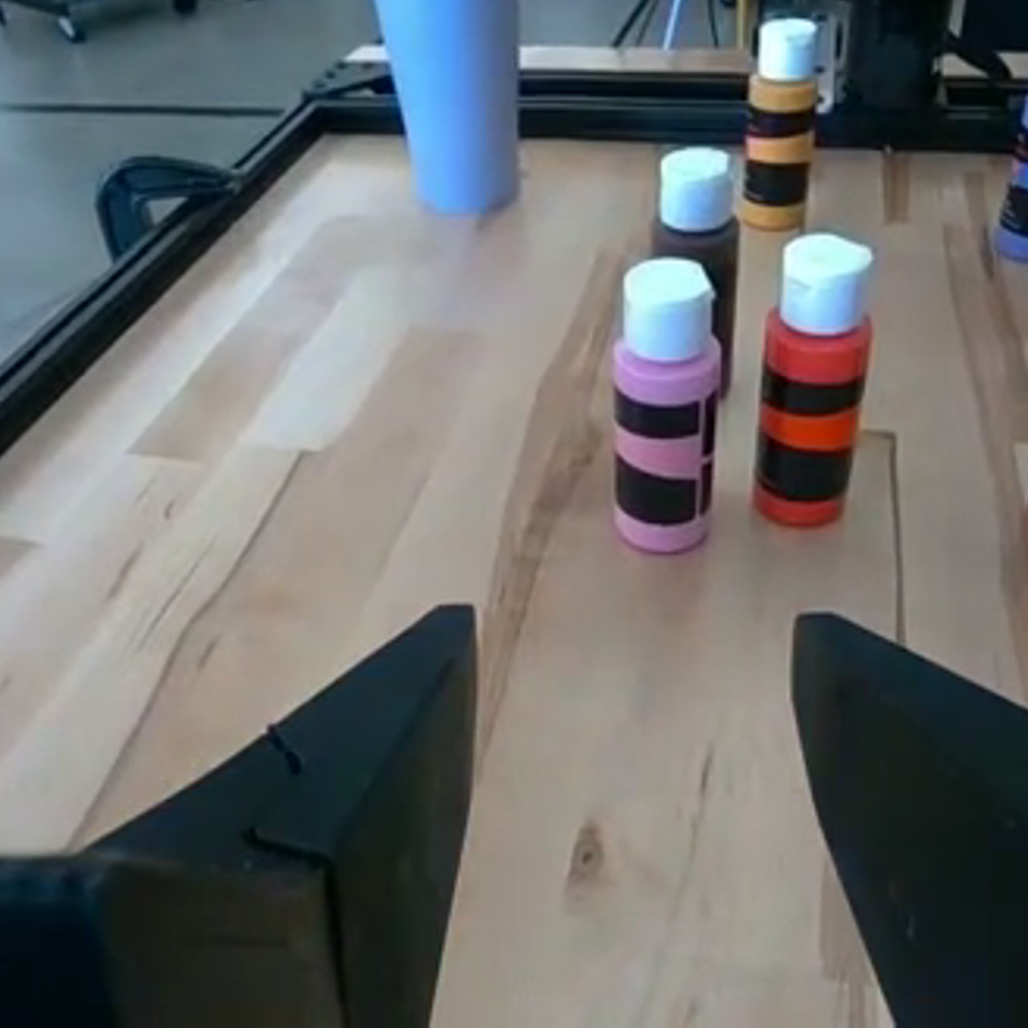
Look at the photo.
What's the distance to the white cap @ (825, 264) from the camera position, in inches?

12.1 in

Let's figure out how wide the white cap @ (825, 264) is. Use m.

0.024 m

